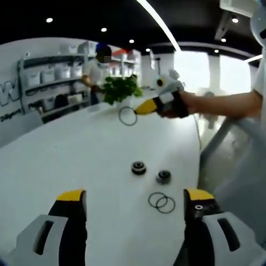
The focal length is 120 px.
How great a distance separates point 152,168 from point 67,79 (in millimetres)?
2297

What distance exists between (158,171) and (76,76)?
243.0 centimetres

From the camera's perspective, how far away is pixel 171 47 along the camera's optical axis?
407.7cm

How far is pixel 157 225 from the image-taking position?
0.17 m

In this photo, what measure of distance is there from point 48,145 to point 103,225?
1.649 ft

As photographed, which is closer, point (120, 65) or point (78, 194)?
point (78, 194)

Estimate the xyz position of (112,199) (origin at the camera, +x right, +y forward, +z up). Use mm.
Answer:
(-47, 243, -154)

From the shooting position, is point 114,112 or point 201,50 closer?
point 114,112

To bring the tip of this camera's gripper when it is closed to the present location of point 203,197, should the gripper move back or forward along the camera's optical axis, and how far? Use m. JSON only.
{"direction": "back", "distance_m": 0.036}

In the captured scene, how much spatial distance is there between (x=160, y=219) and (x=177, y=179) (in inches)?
5.00

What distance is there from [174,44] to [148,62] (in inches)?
62.35

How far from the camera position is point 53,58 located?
5.022 feet

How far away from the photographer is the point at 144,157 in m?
0.39

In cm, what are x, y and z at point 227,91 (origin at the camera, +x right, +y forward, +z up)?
(390.3, 354.0, 177.7)

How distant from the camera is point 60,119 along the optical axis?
94.4 centimetres

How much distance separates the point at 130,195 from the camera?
9.94 inches

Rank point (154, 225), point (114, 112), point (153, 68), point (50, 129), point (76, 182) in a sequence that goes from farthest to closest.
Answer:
1. point (153, 68)
2. point (114, 112)
3. point (50, 129)
4. point (76, 182)
5. point (154, 225)

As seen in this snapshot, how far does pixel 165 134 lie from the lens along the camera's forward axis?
1.777 feet

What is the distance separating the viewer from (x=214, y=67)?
3.49 m

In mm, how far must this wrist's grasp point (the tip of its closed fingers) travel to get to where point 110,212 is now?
154

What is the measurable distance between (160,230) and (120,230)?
0.256 feet

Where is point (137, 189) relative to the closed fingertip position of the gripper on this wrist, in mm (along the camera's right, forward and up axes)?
(9, 154, -78)

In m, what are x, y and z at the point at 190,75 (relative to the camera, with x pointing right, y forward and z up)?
(2.430, 4.178, 2.452)

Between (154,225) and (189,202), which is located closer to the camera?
(189,202)

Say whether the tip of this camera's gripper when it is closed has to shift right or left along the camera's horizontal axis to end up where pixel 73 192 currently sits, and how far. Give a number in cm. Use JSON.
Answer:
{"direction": "left", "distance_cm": 6.1}

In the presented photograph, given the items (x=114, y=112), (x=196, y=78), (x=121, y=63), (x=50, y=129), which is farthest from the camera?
(x=196, y=78)

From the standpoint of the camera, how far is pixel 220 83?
3609mm
